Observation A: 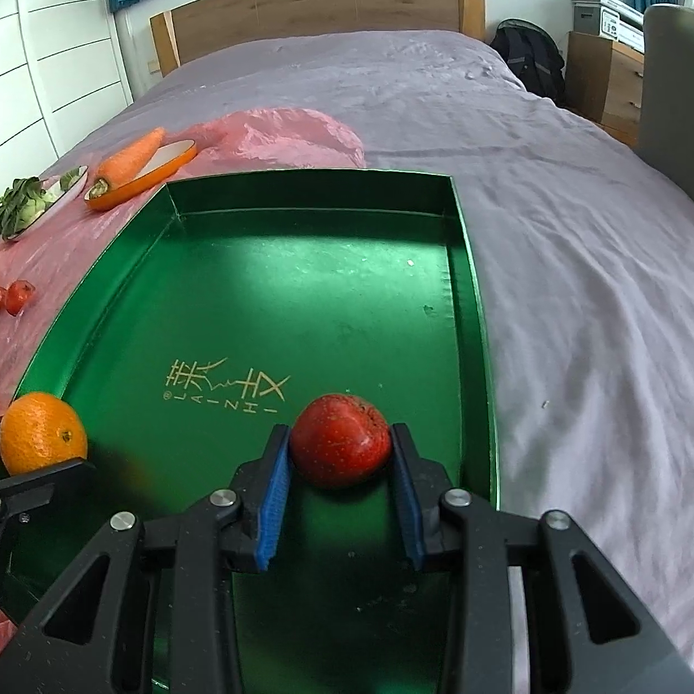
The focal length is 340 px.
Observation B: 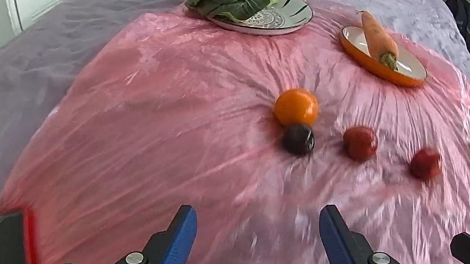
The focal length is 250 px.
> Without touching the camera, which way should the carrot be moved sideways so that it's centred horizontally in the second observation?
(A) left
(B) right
A
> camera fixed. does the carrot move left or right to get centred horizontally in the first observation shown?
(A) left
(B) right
B
